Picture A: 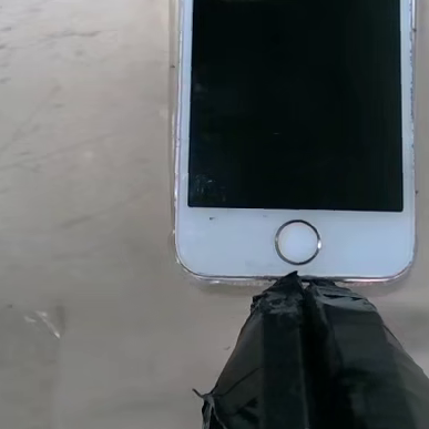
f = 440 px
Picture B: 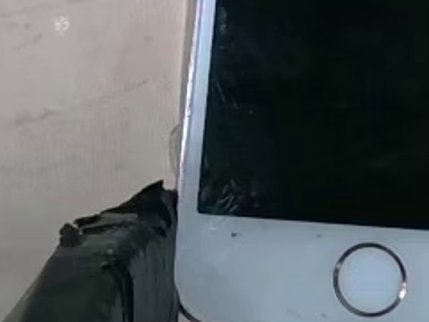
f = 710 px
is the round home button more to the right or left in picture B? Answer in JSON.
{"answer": "right"}
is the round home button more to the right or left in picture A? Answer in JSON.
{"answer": "right"}
